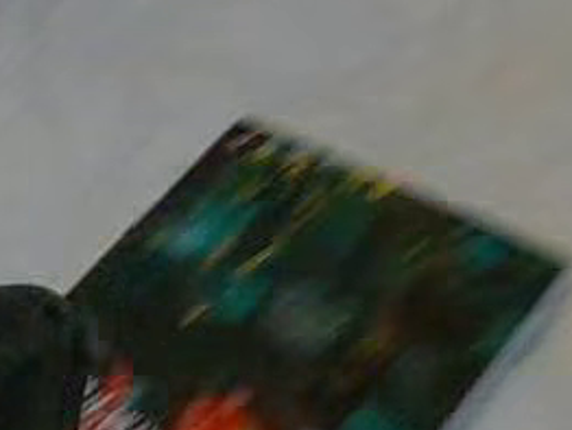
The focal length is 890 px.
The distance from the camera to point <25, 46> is 0.476 meters.
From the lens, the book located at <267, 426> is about 0.243 meters away.
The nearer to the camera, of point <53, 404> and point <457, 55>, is point <53, 404>.
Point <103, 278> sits 0.307 meters from the camera.
